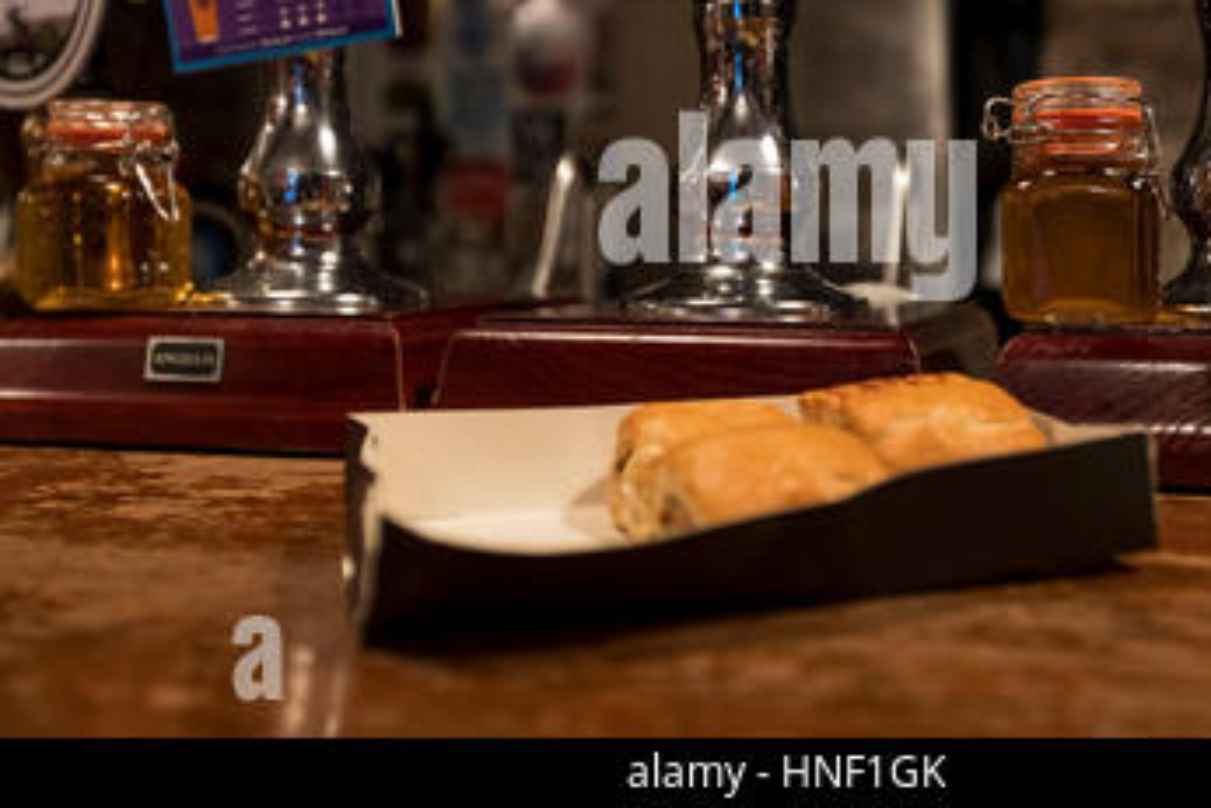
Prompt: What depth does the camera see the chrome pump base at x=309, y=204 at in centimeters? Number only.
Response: 82

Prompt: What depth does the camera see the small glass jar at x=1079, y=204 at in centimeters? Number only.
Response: 71

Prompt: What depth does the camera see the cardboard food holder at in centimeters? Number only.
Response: 51

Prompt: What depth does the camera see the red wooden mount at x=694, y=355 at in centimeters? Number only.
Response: 71

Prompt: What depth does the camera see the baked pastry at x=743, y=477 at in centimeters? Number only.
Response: 54

